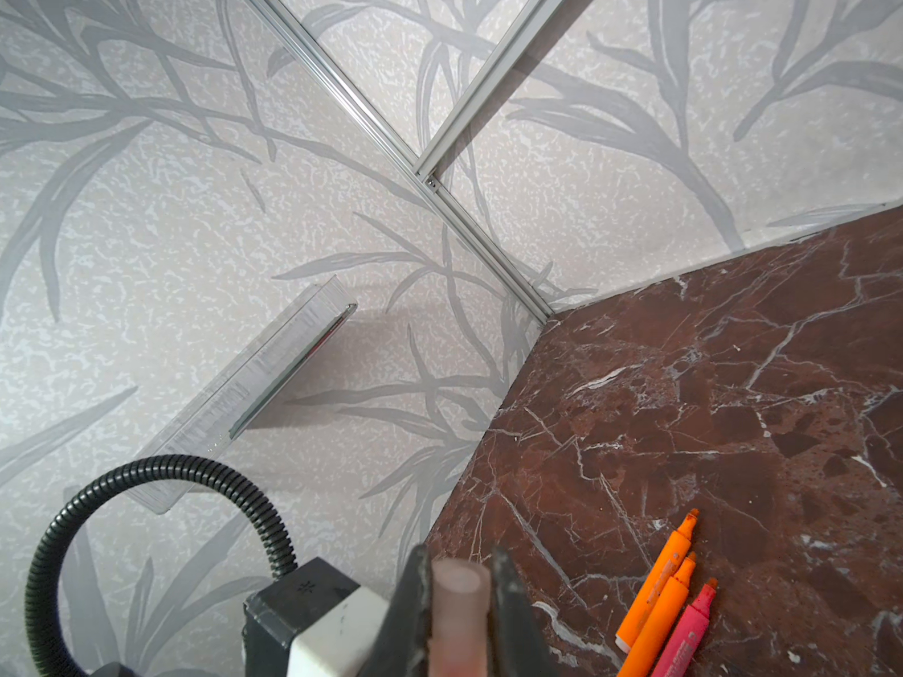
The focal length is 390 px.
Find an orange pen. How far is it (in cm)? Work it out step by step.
Location: (679, 543)
Edges: (618, 647), (698, 511)
Size in pixels = √((698 − 618)² + (647 − 511)²) = 158 px
Physical size ≈ 12.3 cm
Distance from the camera = focal length × physical size ÷ size in pixels = 390 × 12.3 ÷ 158 = 30.4 cm
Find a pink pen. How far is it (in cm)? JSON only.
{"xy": [690, 628], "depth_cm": 27.7}
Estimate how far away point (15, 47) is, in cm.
52.5
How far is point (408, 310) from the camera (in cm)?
74.7
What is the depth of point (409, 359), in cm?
73.4
